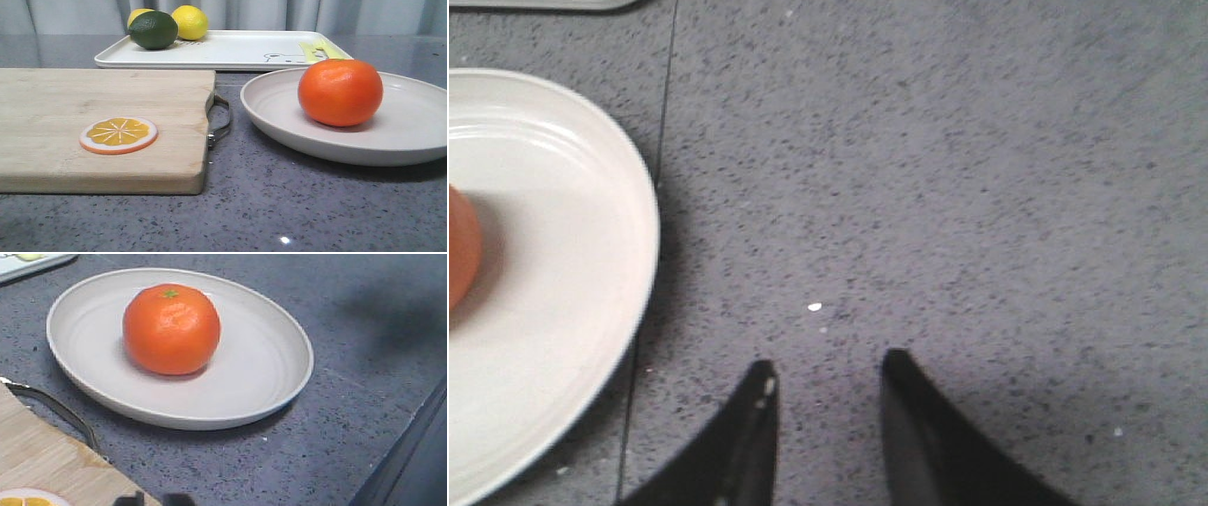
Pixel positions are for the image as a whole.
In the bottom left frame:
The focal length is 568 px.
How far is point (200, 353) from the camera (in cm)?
39.9
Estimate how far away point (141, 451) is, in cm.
35.8
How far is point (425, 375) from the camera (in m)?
0.465
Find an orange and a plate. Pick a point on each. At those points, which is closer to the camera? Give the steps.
Orange: at (172, 329), depth: about 38.8 cm
Plate: at (267, 369), depth: about 43.8 cm
Depths: 38.8 < 43.8
Answer: orange
